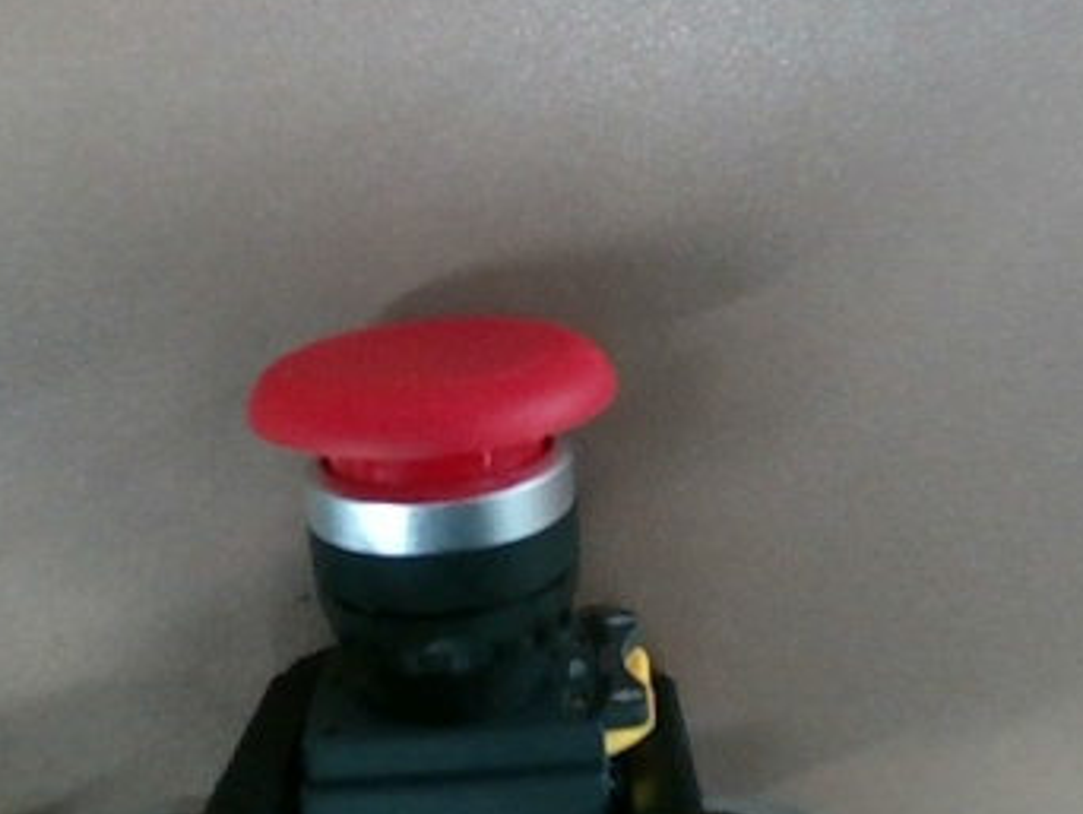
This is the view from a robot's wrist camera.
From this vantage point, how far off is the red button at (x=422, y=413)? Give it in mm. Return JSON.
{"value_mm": 126}
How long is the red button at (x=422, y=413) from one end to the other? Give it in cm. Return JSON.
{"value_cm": 3.9}
